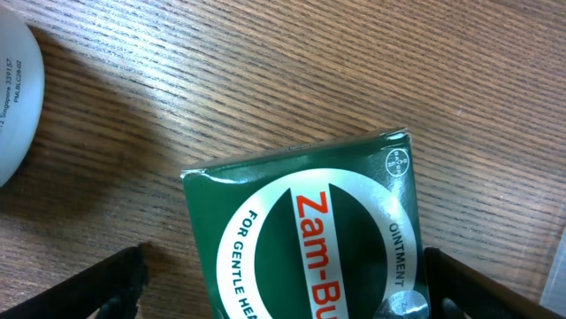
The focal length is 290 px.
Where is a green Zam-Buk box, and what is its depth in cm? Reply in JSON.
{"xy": [303, 212], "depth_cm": 7.5}
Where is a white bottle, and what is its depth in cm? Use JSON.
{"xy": [22, 73], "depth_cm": 7.9}
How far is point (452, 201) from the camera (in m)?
0.108
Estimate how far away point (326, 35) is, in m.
0.100
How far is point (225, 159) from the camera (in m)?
0.092
